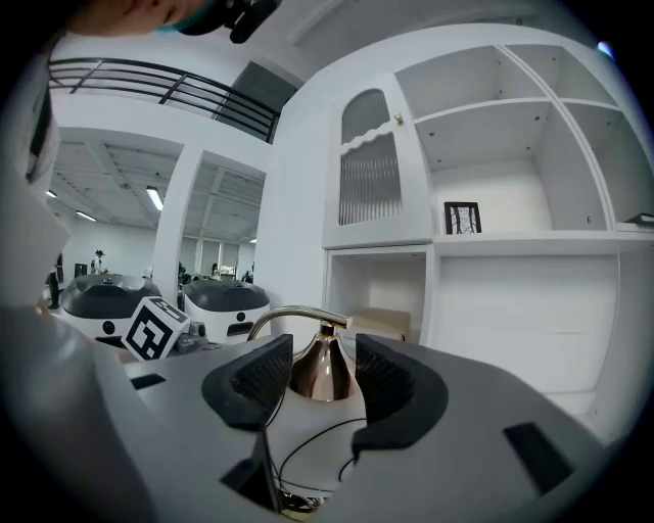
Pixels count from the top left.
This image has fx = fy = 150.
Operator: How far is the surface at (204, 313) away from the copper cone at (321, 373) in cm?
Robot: 85.7 cm
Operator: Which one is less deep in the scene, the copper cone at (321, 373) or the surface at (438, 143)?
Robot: The copper cone at (321, 373)
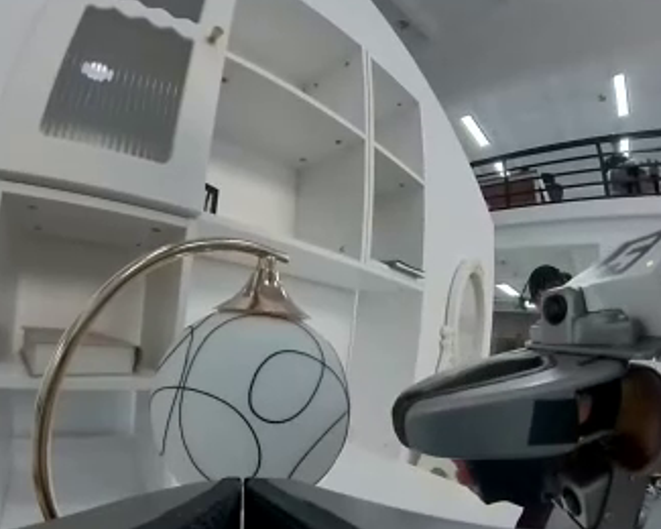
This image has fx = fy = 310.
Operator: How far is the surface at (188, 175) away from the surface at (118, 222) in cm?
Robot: 12.8 cm
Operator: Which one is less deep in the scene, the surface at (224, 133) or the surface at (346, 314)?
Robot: The surface at (224, 133)
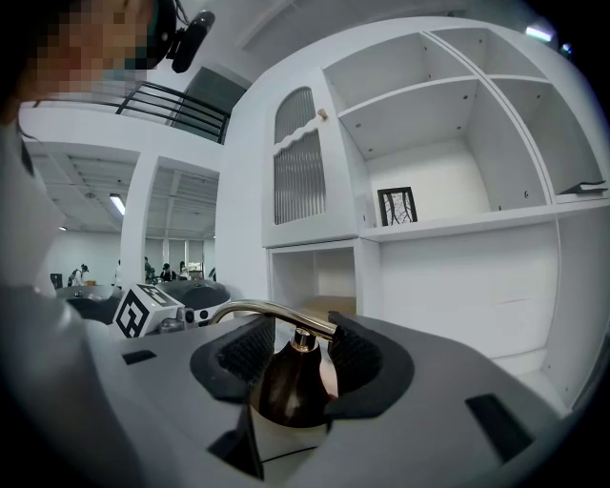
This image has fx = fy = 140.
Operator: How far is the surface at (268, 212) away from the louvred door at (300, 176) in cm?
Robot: 15.0 cm
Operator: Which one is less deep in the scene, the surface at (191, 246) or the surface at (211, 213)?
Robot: The surface at (211, 213)
